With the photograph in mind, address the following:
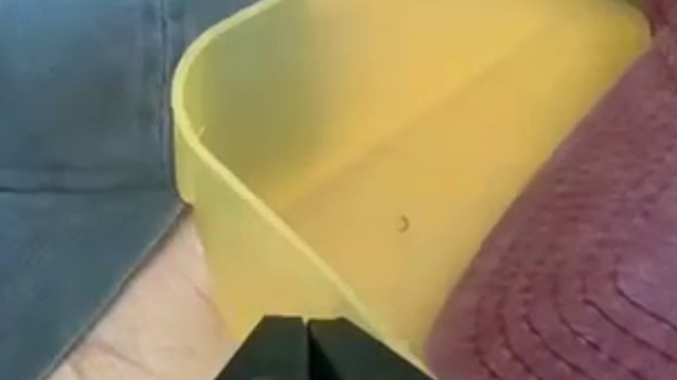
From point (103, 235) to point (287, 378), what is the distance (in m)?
0.087

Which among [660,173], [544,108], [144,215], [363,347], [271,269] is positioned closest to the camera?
[363,347]

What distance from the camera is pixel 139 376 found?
15.1 centimetres

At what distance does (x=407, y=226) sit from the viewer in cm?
17.8

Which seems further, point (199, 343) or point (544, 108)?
point (544, 108)

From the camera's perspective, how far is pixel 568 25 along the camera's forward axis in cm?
21.9

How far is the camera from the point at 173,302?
6.35 inches

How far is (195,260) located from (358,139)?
0.050m

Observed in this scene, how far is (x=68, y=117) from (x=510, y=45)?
0.413 feet

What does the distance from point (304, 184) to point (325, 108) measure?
0.067 feet

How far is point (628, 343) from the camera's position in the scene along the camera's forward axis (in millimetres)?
120

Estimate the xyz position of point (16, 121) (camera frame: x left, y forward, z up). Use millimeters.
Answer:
(61, 131, 13)

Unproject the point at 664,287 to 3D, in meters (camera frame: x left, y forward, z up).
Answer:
(-0.051, 0.124, -0.016)

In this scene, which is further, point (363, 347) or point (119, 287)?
point (119, 287)

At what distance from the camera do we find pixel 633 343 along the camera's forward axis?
0.393 feet

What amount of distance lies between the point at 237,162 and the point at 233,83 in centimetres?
2.1

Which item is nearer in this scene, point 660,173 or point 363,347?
point 363,347

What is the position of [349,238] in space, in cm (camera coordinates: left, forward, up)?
(-0.2, 17.3, -1.1)

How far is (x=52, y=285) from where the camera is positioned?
143 millimetres

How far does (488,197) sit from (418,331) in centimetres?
4.2

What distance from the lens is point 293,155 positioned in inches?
6.53

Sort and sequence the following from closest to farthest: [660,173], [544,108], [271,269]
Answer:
1. [271,269]
2. [660,173]
3. [544,108]

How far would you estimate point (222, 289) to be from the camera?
144 millimetres
